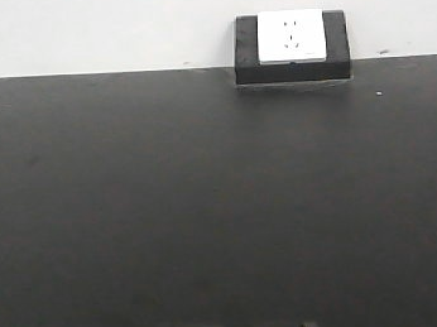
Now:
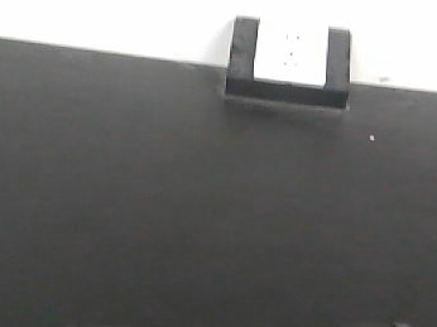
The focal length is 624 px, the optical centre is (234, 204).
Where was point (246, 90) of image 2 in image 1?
[256, 77]
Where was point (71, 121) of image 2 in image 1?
[98, 121]
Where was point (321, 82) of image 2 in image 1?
[323, 56]
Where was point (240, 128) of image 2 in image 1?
[254, 104]
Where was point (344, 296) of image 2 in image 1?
[369, 202]
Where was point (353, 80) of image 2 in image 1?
[353, 55]
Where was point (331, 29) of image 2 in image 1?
[324, 12]
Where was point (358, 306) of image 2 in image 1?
[384, 207]
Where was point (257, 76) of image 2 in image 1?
[262, 60]
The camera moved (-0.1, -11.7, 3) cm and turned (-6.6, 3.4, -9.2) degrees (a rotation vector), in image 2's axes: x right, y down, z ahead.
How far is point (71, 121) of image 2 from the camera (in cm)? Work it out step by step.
Match in image 1: (98, 121)
Lens distortion: small
Corrected for the turn = (98, 121) rotated by (6.6, -3.4, 9.2) degrees = (77, 20)
Disparity in y = 20 - 121 = -101 px
Pixels from centre = 20 - 204 = -184 px
Depth = (focal length · move down - pixels from centre · move ahead) / disparity = (624 · (-11.7) - (-184) · 3) / (-101) = (-7300.8 - (-552)) / (-101) = -6748.8 / (-101) = 66.8 cm
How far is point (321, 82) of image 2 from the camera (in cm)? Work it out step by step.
Match in image 1: (323, 56)
Lens distortion: small
Corrected for the turn = (323, 56) rotated by (6.6, -3.4, 9.2) degrees = (317, -7)
Disparity in y = -7 - 82 = -89 px
Pixels from centre = -7 - 204 = -211 px
Depth = (focal length · move down - pixels from centre · move ahead) / disparity = (624 · (-11.7) - (-211) · 3) / (-89) = (-7300.8 - (-633)) / (-89) = -6667.8 / (-89) = 74.9 cm
